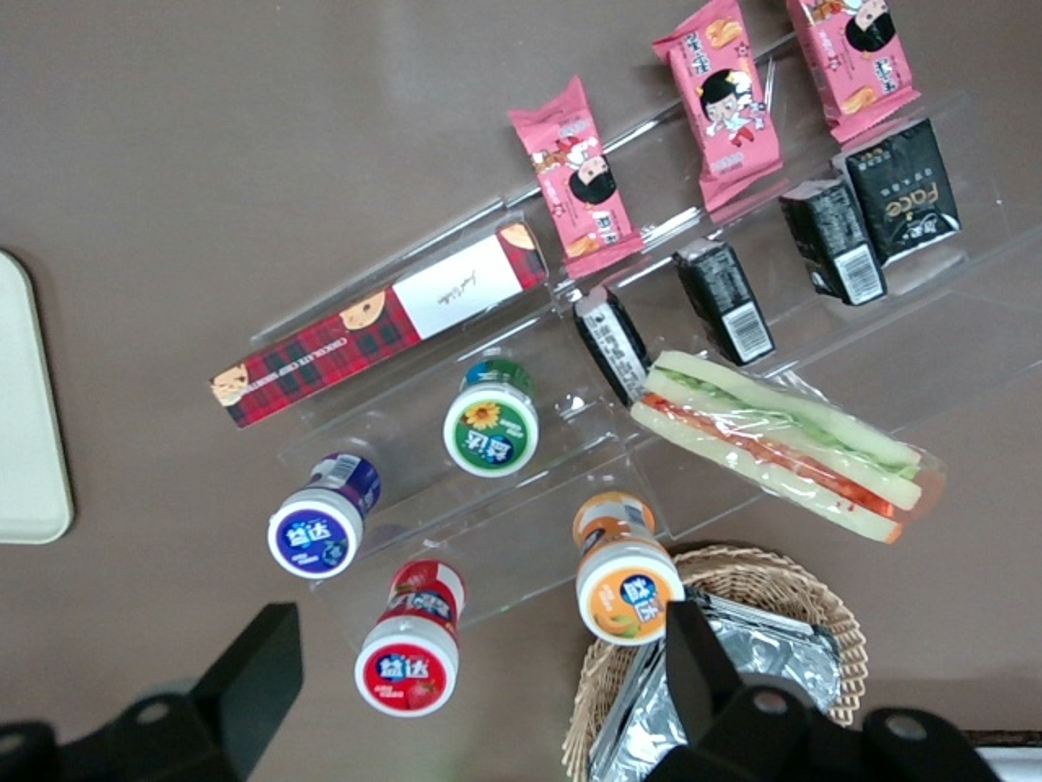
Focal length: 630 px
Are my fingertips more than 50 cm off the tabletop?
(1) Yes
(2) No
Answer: 2
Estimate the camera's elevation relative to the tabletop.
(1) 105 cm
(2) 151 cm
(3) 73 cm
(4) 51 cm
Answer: 4
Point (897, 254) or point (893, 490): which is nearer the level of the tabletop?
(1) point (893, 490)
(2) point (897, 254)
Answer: 2
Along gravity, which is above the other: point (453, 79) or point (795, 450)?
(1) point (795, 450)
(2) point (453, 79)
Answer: 1
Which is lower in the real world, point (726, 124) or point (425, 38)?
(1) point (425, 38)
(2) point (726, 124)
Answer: 1
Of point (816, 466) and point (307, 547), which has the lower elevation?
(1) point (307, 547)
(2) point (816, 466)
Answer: 1
